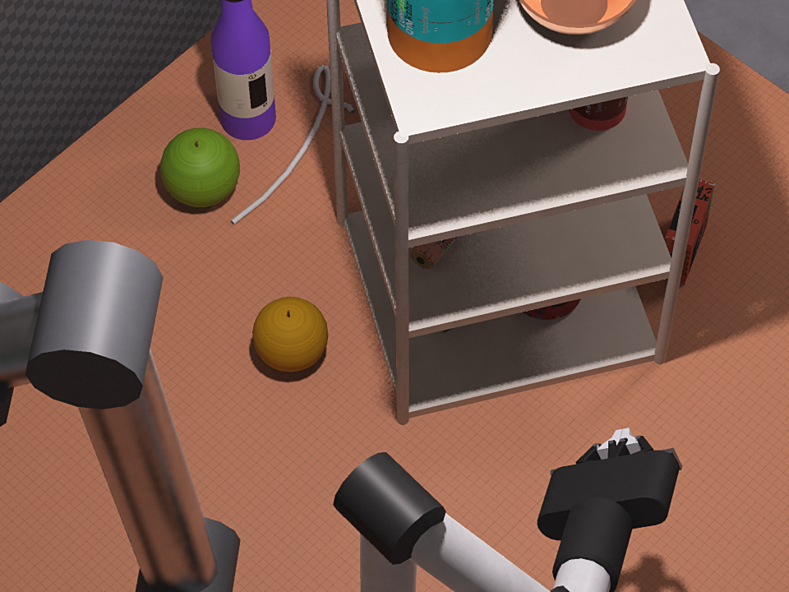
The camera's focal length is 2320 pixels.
Work out which of the spot at (71, 515) and the spot at (111, 255) is closer to the camera.
(a) the spot at (71, 515)
(b) the spot at (111, 255)
b
Find the depth of the spot at (755, 575).
(a) 1.27 meters
(b) 2.21 meters
b
How far back from the lens is the spot at (384, 155)?
(a) 1.38 meters
(b) 0.61 meters
(c) 2.07 meters
(d) 0.92 meters
c
How much distance separates the camera from the spot at (302, 64)?
(a) 1.78 meters
(b) 2.53 meters
b
